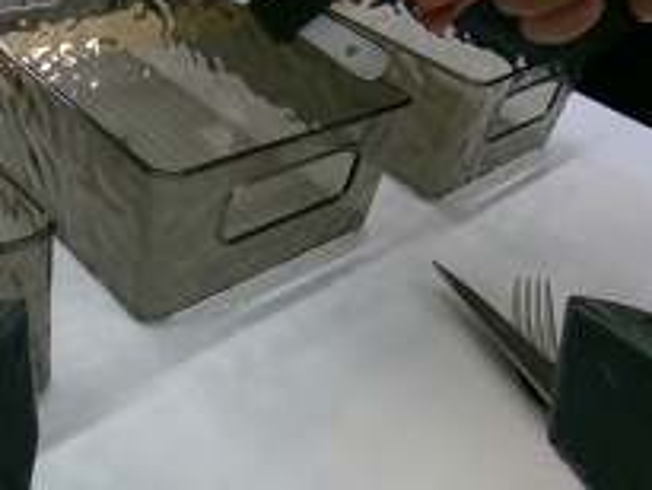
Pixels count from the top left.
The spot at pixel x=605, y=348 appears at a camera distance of 9.0 cm.
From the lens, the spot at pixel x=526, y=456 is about 28.3 cm away.
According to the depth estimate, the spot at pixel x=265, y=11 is 29.7 cm from the camera.
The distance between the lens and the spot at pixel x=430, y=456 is 27.0 cm.
